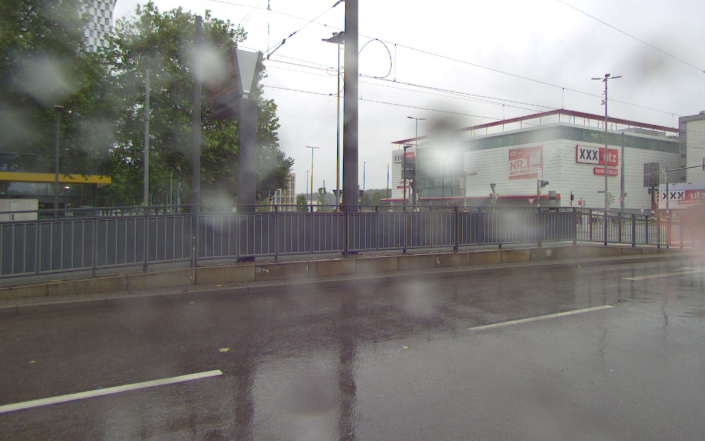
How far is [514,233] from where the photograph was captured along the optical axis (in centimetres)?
1189

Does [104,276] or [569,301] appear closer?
[104,276]

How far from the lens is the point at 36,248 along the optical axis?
6.59 meters

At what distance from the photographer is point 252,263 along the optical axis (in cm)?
812

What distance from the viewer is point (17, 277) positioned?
6.63 metres

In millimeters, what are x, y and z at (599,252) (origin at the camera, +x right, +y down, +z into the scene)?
(6684, 809, 13511)

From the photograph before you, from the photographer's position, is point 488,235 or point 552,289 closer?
point 488,235

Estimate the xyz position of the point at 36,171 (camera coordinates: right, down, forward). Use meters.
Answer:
(-30.72, -4.51, 46.59)

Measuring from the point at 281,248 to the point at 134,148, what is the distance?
2916 cm

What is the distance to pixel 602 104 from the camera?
49.0 metres

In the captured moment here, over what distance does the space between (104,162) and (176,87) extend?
7.44 metres

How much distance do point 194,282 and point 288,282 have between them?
151 centimetres

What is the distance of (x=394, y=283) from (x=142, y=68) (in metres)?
5.51

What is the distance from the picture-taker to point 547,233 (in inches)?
491

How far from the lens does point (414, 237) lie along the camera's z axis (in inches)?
404

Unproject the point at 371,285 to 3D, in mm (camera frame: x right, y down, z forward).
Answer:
(334, 1117, 8840)

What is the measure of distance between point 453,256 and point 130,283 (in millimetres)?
6481

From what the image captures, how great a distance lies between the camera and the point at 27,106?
2924cm

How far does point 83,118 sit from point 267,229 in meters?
27.6

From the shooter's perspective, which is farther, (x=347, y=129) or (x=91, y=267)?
(x=347, y=129)

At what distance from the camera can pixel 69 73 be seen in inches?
1117

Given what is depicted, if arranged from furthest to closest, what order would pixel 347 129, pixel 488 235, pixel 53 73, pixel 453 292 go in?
pixel 53 73 → pixel 488 235 → pixel 453 292 → pixel 347 129

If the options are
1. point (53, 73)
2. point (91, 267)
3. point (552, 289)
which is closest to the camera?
point (91, 267)
